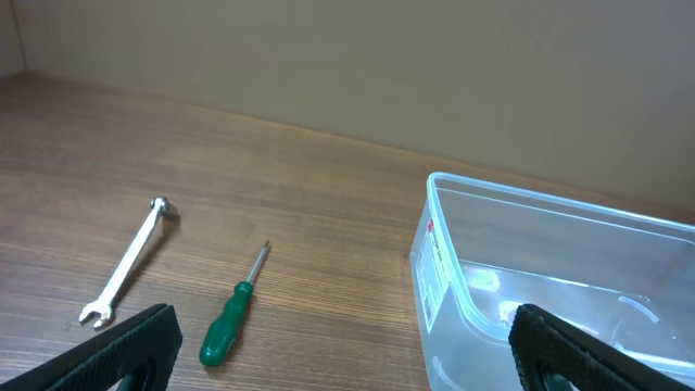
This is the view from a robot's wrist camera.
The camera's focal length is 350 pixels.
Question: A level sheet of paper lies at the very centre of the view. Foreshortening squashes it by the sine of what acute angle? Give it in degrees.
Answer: 32°

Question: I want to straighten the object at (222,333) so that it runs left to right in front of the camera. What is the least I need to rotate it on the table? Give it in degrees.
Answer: 82°

